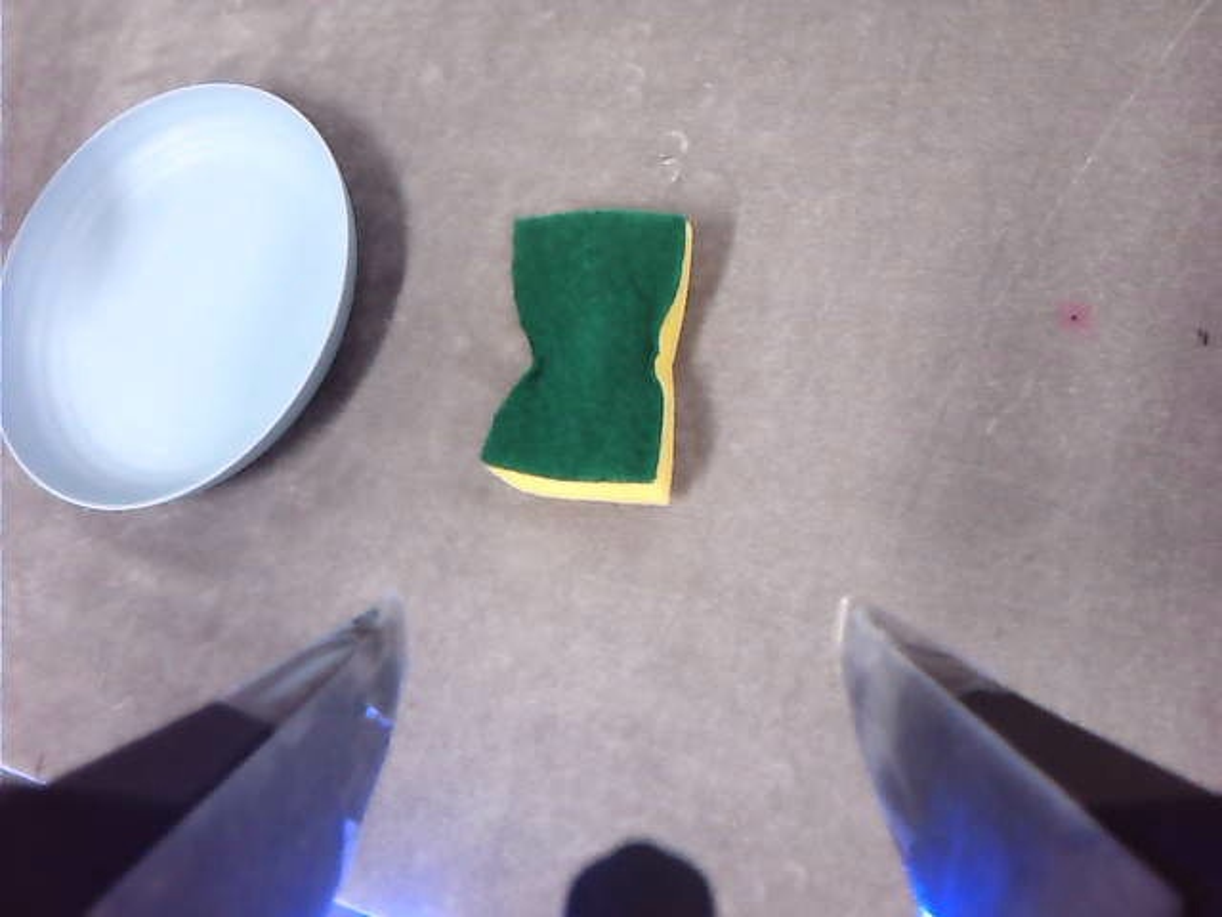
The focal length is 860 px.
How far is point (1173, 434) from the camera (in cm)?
27.1
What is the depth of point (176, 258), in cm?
41.1
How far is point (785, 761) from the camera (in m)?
0.287
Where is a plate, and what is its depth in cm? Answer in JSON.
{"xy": [174, 285], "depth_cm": 40.8}
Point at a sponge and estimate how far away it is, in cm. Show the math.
Pixel: (587, 342)
Endpoints: (574, 498), (601, 211)
Span in pixels = √((601 − 574)² + (498 − 211)²) = 288 px
Physical span ≈ 10.4 cm
Depth = focal length × physical span / span in pixels = 860 × 10.4 / 288 = 31.1 cm
